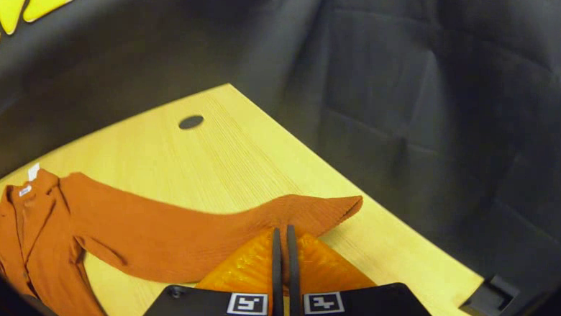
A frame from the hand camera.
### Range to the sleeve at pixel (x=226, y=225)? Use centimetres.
23.1

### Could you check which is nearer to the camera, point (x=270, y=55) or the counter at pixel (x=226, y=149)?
counter at pixel (x=226, y=149)

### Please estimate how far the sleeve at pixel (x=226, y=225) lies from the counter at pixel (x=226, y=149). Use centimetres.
14.9

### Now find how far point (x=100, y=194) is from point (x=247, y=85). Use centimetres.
48.6

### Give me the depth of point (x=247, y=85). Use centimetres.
60.2

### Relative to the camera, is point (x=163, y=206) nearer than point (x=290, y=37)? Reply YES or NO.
YES

